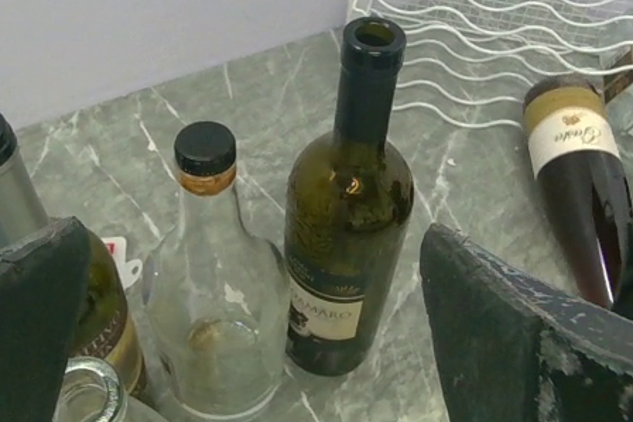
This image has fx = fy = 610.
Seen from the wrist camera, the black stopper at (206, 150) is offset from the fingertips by 2.7 centimeters left.
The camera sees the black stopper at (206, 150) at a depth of 27.8 centimeters.
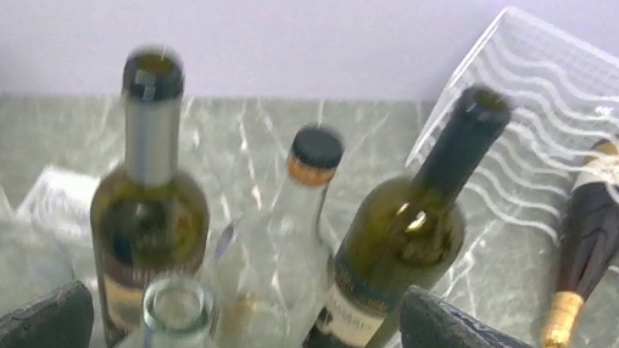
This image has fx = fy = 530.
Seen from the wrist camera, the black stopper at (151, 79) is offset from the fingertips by 4.8 centimeters left.
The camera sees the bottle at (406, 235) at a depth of 33.9 centimeters.
